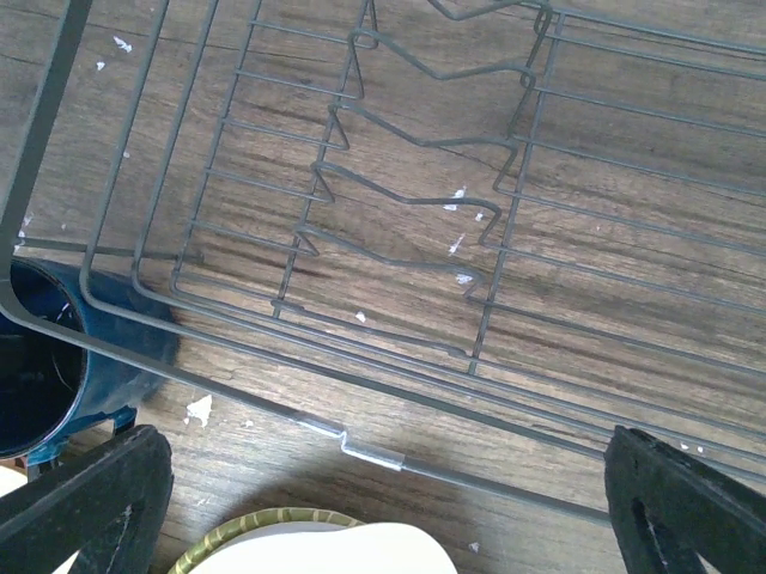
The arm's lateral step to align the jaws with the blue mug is 17 centimeters to the left.
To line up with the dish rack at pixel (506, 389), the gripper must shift right.
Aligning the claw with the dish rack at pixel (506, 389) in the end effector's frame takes 7 centimeters to the right and 9 centimeters down.
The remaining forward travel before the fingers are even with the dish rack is 14 centimeters.
